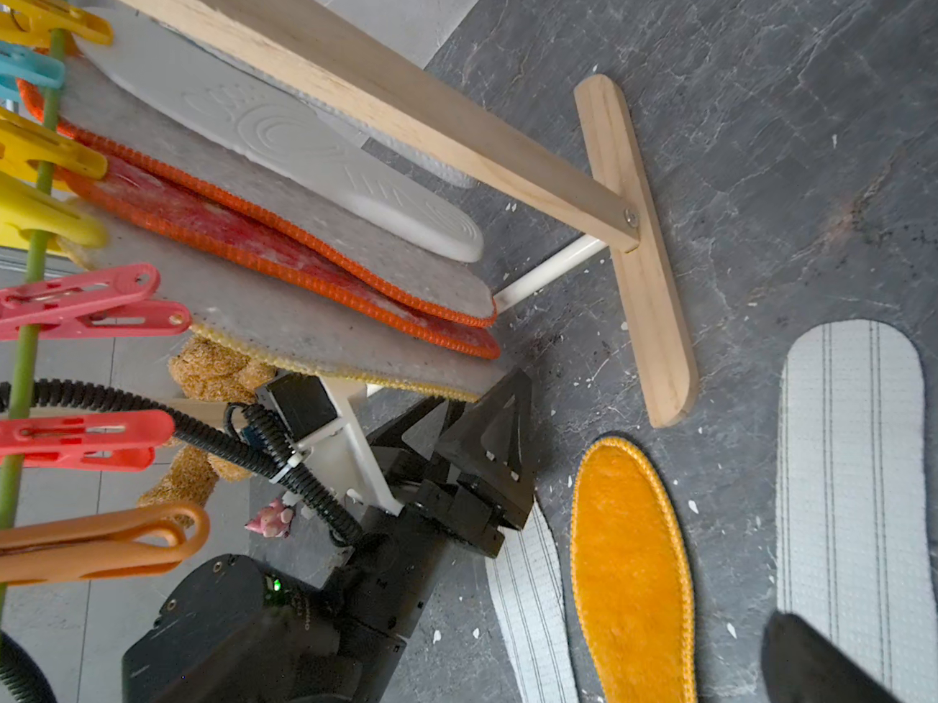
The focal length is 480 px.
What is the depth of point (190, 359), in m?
0.712
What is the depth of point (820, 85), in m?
0.239
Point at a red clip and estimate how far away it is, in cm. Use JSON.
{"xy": [97, 305], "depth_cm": 16.2}
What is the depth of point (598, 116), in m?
0.321
